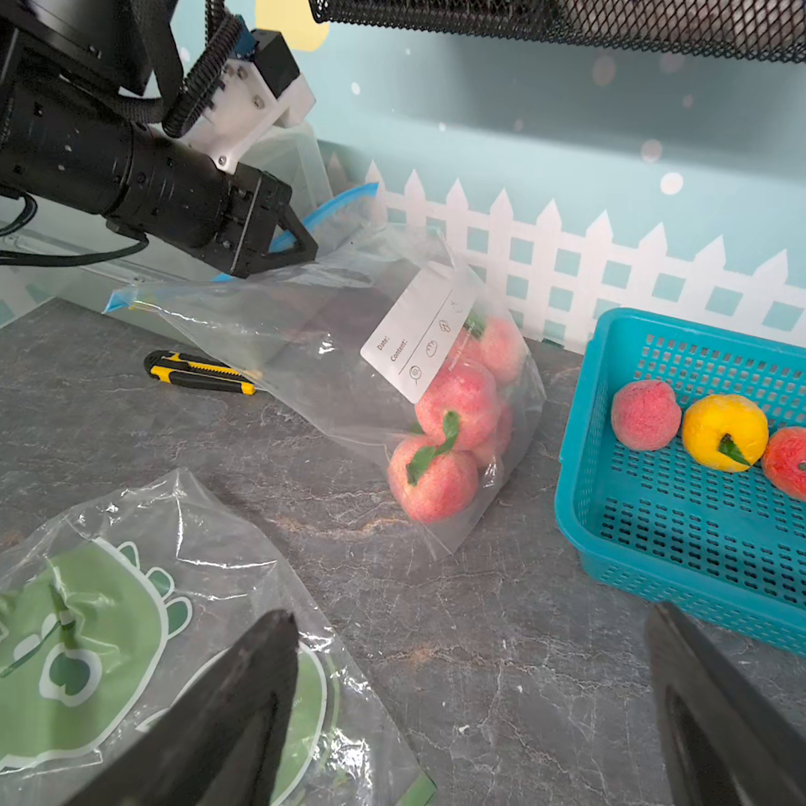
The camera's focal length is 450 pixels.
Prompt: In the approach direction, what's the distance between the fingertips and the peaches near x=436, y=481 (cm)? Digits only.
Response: 24.1

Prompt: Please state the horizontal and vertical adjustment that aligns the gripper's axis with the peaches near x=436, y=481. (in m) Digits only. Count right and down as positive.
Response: -0.029, 0.142

